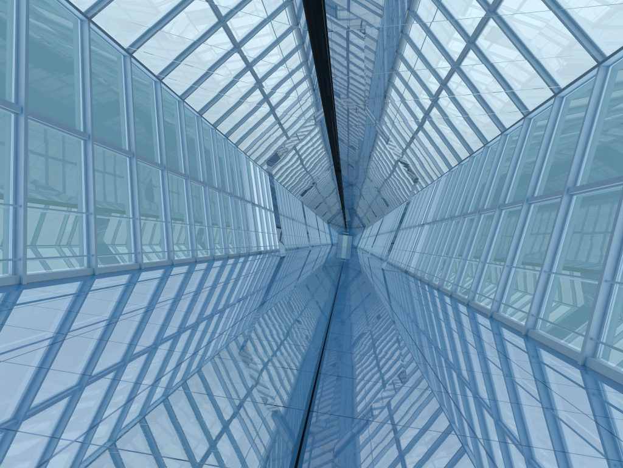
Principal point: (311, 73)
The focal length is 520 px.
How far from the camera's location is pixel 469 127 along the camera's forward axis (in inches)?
531

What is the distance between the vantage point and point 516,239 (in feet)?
33.0

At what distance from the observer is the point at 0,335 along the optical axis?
13.1ft

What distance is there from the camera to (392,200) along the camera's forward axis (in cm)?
3772

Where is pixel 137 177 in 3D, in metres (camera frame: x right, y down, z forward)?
(-3.70, 2.20, 10.94)

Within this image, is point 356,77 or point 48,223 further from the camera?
point 48,223

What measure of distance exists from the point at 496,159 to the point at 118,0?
36.0ft

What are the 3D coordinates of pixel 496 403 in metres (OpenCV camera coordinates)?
(1.38, 2.46, 3.85)

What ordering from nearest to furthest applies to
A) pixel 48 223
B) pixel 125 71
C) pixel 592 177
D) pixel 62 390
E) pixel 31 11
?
pixel 62 390 < pixel 125 71 < pixel 592 177 < pixel 48 223 < pixel 31 11

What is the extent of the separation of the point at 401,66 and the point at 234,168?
3001 cm

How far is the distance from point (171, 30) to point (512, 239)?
24.8 feet

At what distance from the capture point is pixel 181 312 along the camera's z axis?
5.95 m

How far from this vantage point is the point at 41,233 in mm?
33353

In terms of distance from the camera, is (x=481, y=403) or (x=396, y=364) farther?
(x=396, y=364)

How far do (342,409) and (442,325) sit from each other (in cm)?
506

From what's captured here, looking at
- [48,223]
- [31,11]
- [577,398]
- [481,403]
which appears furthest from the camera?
[31,11]

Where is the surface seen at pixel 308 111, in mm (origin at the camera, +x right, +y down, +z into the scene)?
(-74, 840, 11414)

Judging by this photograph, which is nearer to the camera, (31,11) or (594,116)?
(594,116)

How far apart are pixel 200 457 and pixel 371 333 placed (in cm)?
430

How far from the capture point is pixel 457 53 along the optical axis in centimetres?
788

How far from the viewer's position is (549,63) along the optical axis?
871 cm

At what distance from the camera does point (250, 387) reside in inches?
137

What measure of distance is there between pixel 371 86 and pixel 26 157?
5511 millimetres
